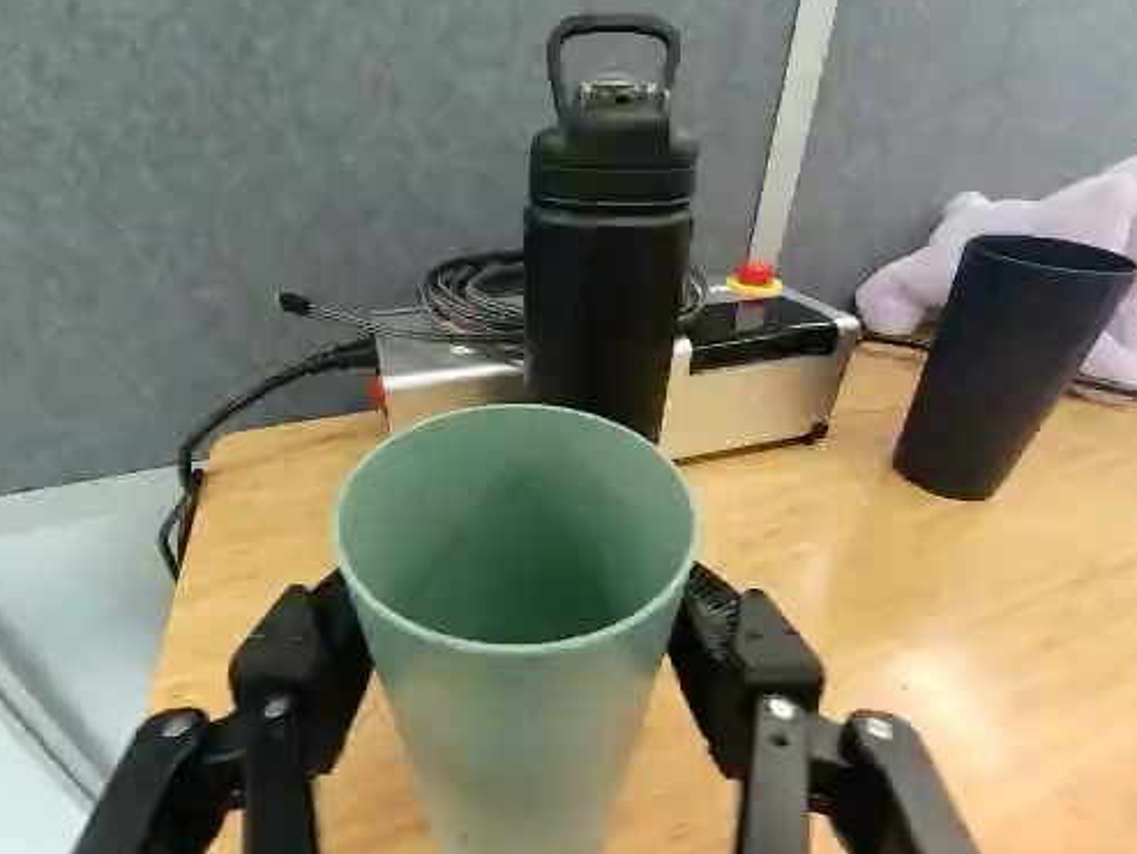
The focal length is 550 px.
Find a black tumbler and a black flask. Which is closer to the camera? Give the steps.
Black tumbler: at (1013, 365), depth: about 33.6 cm
Black flask: at (603, 305), depth: about 23.3 cm
Comparison: 23.3 < 33.6
Answer: black flask
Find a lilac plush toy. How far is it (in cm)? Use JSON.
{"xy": [1059, 222], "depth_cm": 46.8}
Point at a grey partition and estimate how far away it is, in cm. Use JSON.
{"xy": [231, 153], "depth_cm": 41.5}
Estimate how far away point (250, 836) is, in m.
0.094
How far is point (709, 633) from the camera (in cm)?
14.3
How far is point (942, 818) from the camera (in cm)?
9.5
